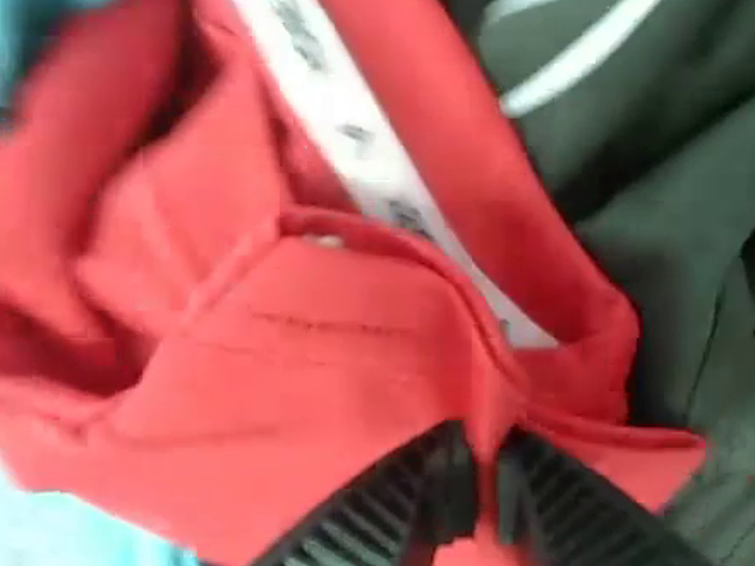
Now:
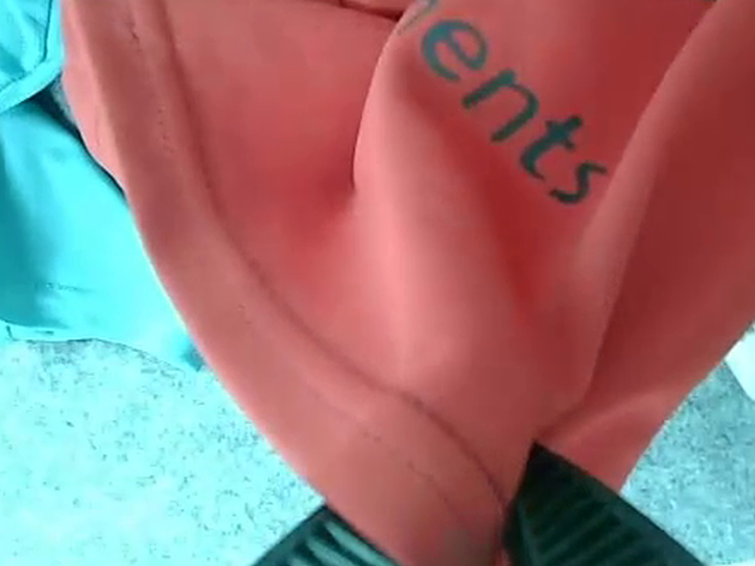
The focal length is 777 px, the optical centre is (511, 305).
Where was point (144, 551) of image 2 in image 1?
out of view
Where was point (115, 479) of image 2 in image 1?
out of view
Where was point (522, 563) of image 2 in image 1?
on the gripper
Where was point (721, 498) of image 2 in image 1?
out of view
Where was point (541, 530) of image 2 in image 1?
on the gripper
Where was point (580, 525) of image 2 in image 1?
on the gripper
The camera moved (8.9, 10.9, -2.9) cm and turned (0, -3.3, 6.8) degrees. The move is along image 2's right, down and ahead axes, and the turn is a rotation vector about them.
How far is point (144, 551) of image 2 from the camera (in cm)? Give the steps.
Match in image 1: out of view, so can't triangulate
Depth by eye ≈ 24.3 cm
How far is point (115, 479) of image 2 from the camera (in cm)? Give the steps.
Match in image 1: out of view, so can't triangulate
Depth by eye ≈ 23.6 cm
